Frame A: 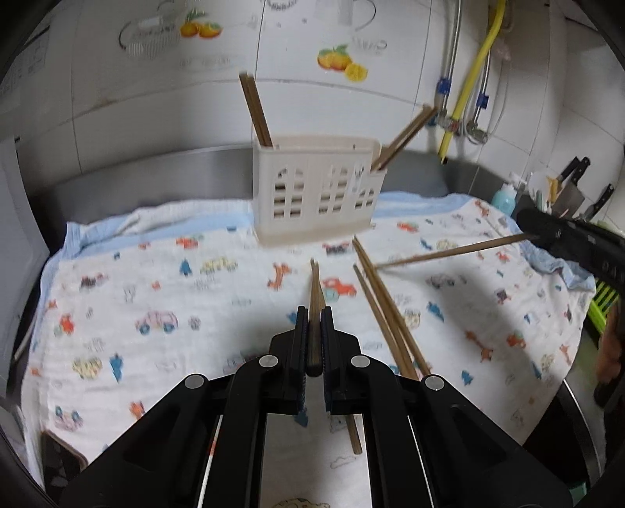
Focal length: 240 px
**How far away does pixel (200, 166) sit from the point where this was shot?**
33.1 centimeters

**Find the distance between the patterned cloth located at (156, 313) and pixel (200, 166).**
23.1 centimeters

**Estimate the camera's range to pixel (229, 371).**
19.3 centimeters

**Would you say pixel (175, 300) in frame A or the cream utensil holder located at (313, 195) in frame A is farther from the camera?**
The cream utensil holder located at (313, 195) in frame A

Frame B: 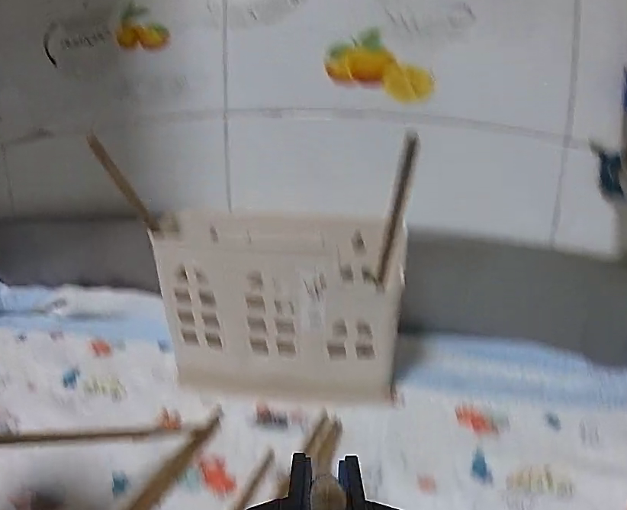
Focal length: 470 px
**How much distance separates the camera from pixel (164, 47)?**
44.1 centimeters

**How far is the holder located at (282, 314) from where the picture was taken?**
35.1 centimeters

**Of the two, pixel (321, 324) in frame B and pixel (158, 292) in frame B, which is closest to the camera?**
Pixel (321, 324) in frame B

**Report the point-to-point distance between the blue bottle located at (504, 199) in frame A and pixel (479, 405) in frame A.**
51.8 centimeters

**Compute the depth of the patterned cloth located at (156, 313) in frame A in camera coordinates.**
22.2 centimeters

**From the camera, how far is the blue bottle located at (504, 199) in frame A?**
46.4 centimeters

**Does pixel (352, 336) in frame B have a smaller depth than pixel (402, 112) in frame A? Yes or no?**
Yes

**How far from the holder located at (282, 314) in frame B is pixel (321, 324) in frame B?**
3.0 centimeters

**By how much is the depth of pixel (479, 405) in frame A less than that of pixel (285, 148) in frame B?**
28.4 centimeters

